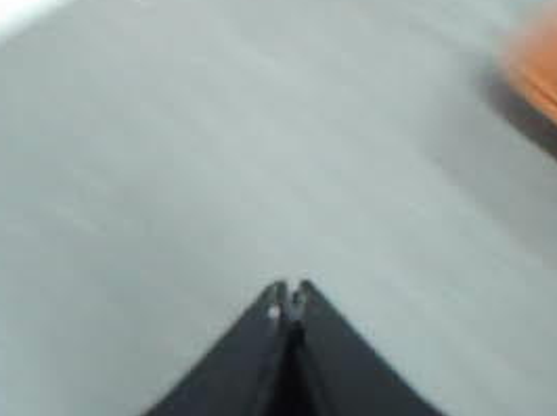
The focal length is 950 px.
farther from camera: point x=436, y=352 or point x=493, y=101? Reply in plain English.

For point x=436, y=352 versus point x=493, y=101, the deeper object is point x=493, y=101.

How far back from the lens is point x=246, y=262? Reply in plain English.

The estimated depth of point x=246, y=262 from the camera is 60.0 centimeters.

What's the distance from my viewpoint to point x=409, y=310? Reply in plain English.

From the viewpoint of this photo, point x=409, y=310 is 55.9 centimeters away.

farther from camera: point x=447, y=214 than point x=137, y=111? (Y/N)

N

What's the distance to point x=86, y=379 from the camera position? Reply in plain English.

The distance between the lens and point x=86, y=379 is 57.4 centimeters.

